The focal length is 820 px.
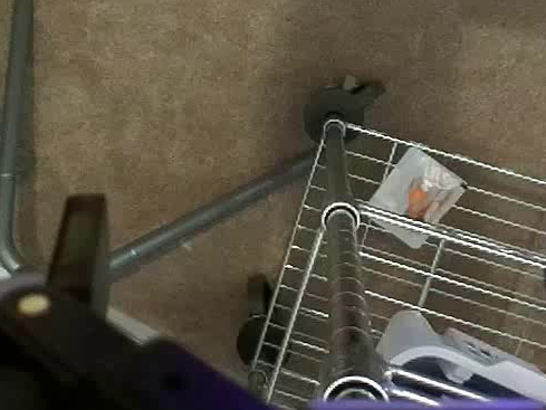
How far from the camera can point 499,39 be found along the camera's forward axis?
4.224ft

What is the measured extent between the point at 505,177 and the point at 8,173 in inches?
30.06

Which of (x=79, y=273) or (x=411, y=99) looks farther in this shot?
(x=411, y=99)

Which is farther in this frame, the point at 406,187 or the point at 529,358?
the point at 529,358

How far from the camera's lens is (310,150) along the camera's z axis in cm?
133.7

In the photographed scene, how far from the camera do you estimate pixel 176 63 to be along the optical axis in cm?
132.7

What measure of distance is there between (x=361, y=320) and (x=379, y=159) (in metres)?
0.792

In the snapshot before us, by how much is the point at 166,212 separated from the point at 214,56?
10.95 inches

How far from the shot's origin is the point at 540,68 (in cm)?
129.3

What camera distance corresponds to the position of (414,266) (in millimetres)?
1356

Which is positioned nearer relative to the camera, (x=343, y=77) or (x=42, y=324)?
(x=42, y=324)

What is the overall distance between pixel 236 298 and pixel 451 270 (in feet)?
1.158

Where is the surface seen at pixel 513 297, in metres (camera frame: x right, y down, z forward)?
(0.374, 0.144, 1.356)

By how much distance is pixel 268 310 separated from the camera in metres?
1.353

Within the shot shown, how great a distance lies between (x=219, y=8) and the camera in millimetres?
1302

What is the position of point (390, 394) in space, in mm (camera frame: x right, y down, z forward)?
(50, 82, 372)

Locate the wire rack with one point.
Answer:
(347, 294)

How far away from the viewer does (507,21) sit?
4.203 ft
